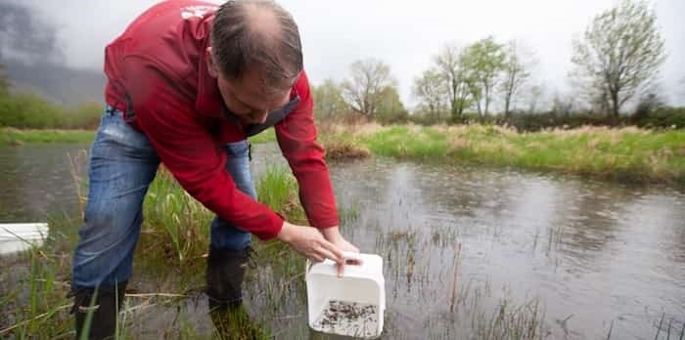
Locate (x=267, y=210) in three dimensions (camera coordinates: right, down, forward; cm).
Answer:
(-30, 16, 132)

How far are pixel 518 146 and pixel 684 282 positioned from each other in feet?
27.6

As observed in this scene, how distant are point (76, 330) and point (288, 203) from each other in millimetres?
2221

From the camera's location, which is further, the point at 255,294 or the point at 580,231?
the point at 580,231

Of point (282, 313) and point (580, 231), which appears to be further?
point (580, 231)

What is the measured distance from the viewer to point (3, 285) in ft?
6.26

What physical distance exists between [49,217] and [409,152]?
8.97m

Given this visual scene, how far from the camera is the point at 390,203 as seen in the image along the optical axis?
4.39 m

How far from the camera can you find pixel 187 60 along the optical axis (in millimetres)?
1062

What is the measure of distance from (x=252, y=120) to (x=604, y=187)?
6723 millimetres

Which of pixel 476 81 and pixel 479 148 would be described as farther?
pixel 476 81

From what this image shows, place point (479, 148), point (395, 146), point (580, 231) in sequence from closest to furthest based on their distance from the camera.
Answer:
point (580, 231) → point (479, 148) → point (395, 146)

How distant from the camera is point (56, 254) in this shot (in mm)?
2295

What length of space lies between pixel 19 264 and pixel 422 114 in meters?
28.3

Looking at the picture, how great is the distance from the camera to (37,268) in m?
2.10

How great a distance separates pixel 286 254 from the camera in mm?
2447

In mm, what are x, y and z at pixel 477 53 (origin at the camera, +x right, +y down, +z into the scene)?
(10392, -9032, 25734)

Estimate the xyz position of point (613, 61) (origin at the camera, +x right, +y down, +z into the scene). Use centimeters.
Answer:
(1301, -524, 1602)

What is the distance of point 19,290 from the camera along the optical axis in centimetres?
168

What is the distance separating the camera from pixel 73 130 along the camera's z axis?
2386 centimetres

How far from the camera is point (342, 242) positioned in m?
1.63

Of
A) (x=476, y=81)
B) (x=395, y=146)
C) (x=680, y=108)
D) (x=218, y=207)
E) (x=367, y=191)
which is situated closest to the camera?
(x=218, y=207)

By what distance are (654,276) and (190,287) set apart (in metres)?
3.20
